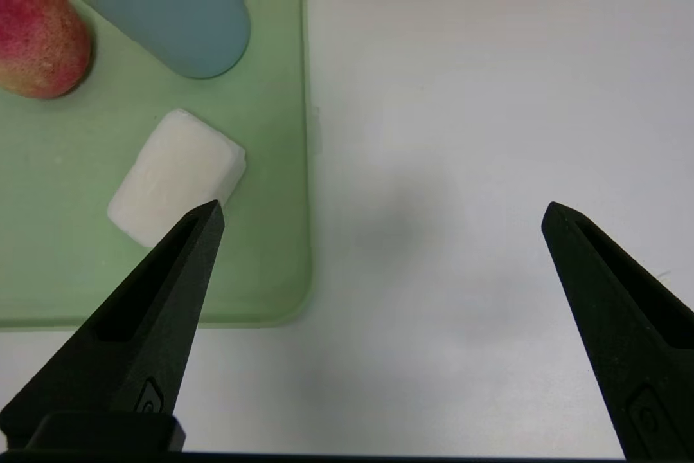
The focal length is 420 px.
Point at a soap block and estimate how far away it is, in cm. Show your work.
Position in the image: (186, 172)
Endpoints: (140, 244), (213, 128)
Apparent size = √((213 − 140)² + (244 − 128)²) = 137 px
Real size ≈ 8.5 cm
Distance from the camera = focal length × real size / apparent size = 420 × 8.5 / 137 = 26.1 cm
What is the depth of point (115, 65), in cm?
30.5
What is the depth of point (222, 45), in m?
0.262
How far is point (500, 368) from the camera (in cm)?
24.6
